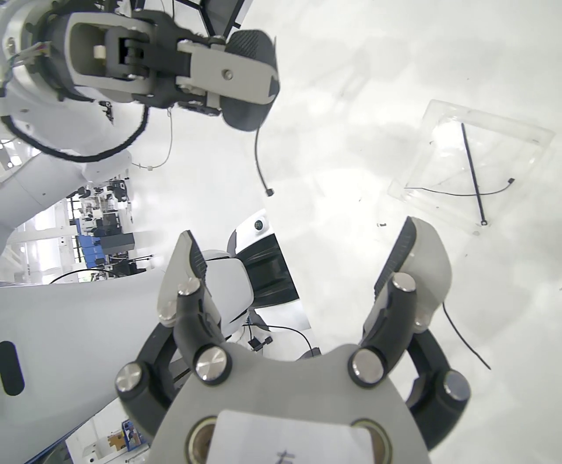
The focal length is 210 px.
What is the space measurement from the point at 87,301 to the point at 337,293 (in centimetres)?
43.7

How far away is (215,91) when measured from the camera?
117mm

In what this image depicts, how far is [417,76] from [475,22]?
6.3cm

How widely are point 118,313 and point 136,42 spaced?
446 mm

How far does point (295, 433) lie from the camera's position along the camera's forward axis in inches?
1.83

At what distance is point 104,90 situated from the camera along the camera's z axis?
11.7cm

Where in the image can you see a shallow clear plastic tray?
(440, 122)

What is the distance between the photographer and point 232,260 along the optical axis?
59.2 cm

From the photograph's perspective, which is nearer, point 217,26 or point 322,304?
point 322,304

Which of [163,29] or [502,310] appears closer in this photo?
[163,29]

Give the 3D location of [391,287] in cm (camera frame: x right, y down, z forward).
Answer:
(3.9, 2.5, 8.0)

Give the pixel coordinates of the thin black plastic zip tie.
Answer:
(269, 192)

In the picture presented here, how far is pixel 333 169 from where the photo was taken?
12.08 inches

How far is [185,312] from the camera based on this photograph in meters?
0.074

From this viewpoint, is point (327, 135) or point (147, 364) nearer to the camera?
point (147, 364)

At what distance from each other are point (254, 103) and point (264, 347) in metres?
1.770

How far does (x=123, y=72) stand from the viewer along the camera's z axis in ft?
0.329

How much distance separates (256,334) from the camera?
63.32 inches

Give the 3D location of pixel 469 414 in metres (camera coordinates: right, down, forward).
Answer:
(0.209, 0.225, 0.223)
